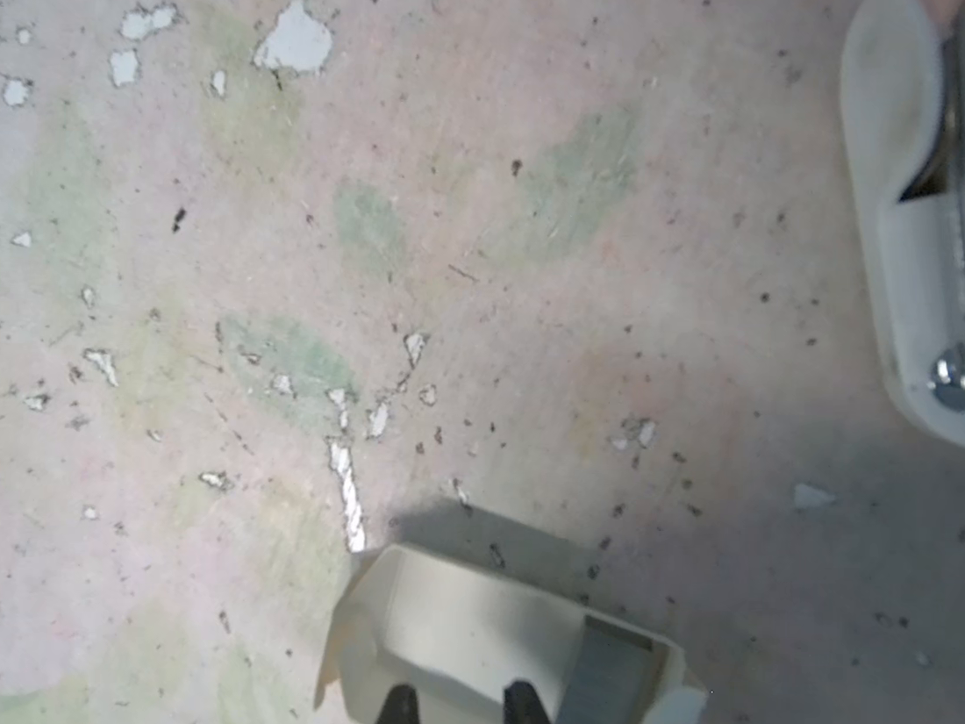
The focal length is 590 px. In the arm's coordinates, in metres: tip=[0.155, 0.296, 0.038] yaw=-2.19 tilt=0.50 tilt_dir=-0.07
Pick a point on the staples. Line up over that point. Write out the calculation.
Staples: pixel (608, 683)
Going straight down, the gripper lands at: (480, 641)
Error right in the image ≈ 0.024 m
Error up in the image ≈ -0.005 m
Image right, in the arm's axes = (cos(yaw), sin(yaw)) = (cos(-2.19), sin(-2.19)) = (-0.580, -0.814)
Image up, in the arm's axes = (-sin(yaw), cos(yaw)) = (0.814, -0.580)
Move = error right · image right + error up · image up = 0.024 · (-0.580, -0.814) + (-0.005) · (0.814, -0.580) = (-0.018, -0.017) m
Target = tip + move = (0.155, 0.296) + (-0.018, -0.017) = (0.137, 0.279) m
Distance to move = √((-0.018)² + (-0.017)²) = 0.025 m
Lined up before the move (within 0.02 m)? 0.025 ≥ 0.02, so no
